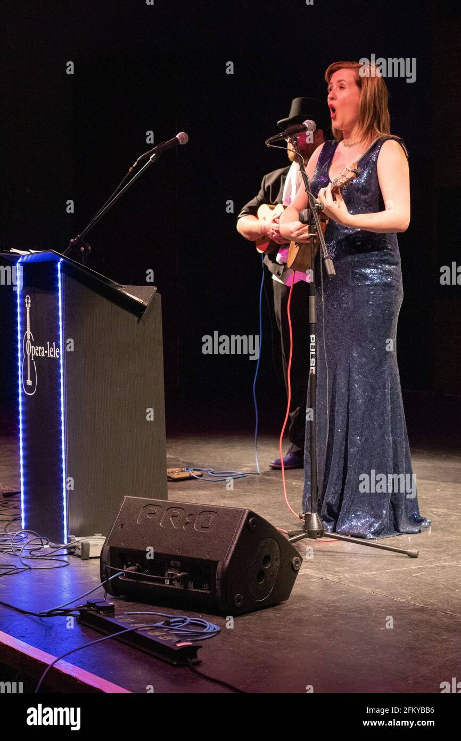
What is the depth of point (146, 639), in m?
2.549
